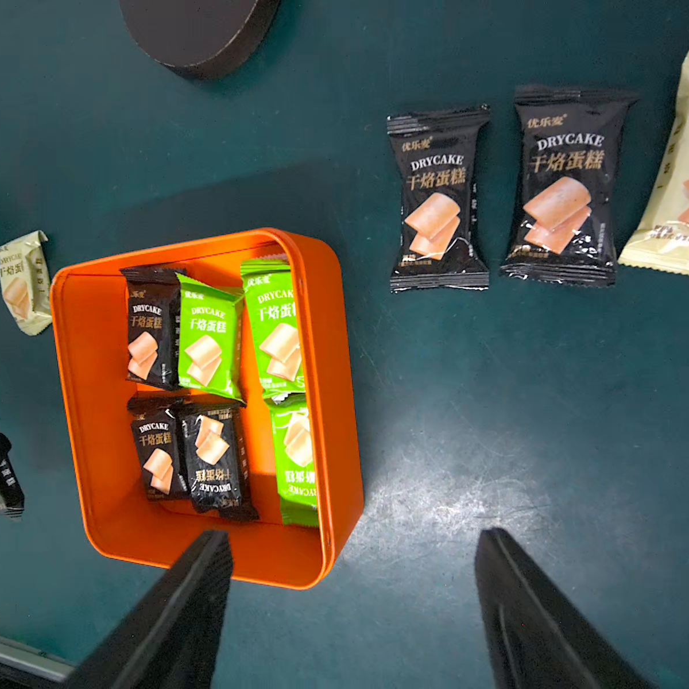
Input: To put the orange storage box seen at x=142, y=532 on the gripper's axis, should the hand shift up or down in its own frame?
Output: Down
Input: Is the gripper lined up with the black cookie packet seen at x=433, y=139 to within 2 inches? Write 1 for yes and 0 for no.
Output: 0
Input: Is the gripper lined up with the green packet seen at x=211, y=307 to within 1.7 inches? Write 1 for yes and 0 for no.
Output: 0
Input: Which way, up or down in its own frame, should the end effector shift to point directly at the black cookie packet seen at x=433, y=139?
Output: Up
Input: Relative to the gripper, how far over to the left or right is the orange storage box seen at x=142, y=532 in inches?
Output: Left by 5.9 inches
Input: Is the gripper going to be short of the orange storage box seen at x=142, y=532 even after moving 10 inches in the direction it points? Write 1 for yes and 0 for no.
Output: 0
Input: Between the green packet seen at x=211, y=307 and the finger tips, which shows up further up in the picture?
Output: The green packet seen at x=211, y=307
